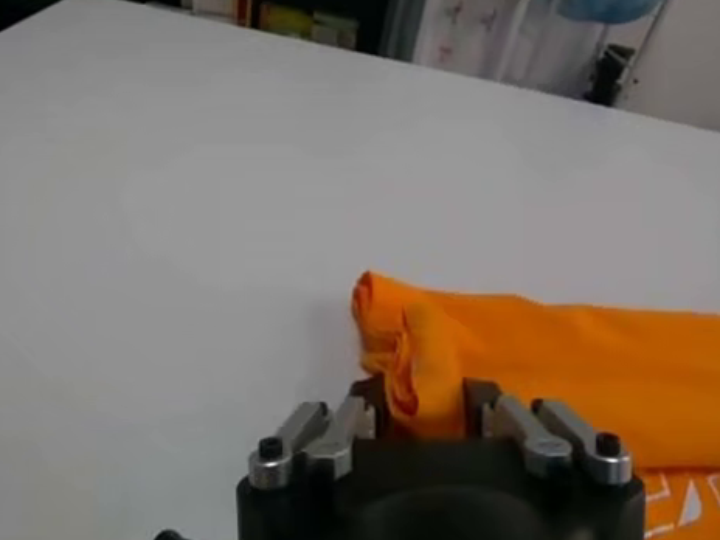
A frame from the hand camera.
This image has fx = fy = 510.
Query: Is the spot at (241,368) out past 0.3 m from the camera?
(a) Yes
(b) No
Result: b
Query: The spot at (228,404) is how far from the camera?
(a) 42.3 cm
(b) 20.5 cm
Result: b
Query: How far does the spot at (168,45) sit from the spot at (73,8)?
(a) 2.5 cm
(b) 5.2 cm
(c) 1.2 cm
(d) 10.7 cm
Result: d
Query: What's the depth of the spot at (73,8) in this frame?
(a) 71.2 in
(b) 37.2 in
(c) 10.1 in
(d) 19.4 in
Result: d
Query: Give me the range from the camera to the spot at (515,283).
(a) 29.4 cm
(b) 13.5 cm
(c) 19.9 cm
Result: a
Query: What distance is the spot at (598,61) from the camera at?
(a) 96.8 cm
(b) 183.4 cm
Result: b
